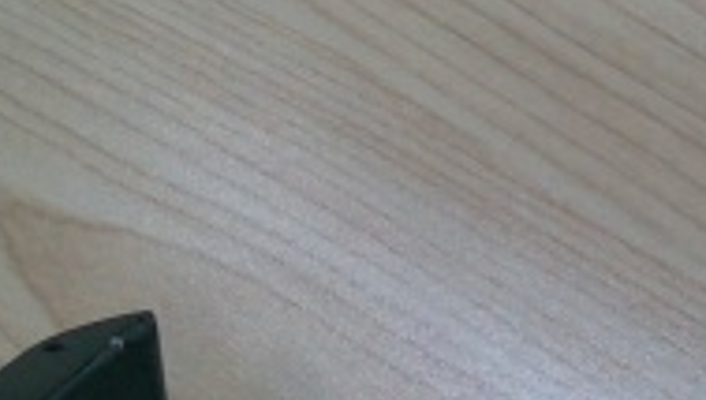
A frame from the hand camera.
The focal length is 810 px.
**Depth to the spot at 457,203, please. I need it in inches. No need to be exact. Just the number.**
4

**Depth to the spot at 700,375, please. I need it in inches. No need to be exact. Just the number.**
4

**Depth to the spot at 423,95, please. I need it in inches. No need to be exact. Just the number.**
5

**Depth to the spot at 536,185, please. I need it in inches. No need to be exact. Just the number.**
4

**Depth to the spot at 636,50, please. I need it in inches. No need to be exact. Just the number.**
5

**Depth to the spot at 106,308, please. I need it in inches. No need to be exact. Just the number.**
4

